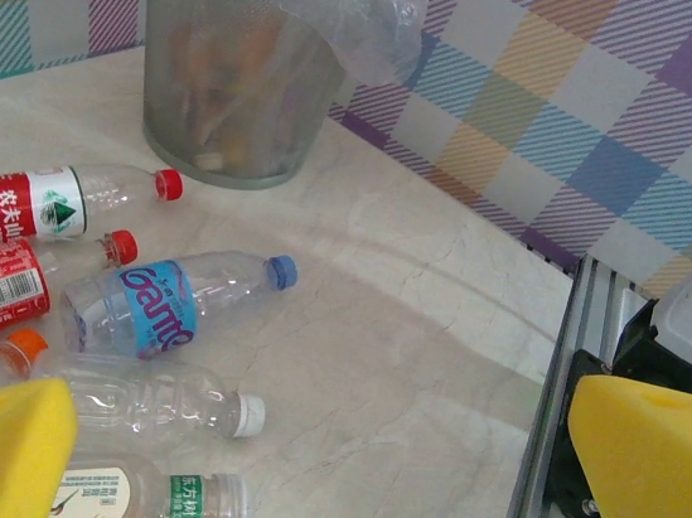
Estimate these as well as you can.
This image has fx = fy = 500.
- Gripper needs to go left or right to reach the bin at pixel (238, 90)?
a. left
b. right
- a
- Tell me the along-axis distance from the gripper's tips to the bin at pixel (238, 90).
a. 43 cm
b. 29 cm
c. 20 cm
d. 13 cm
- a
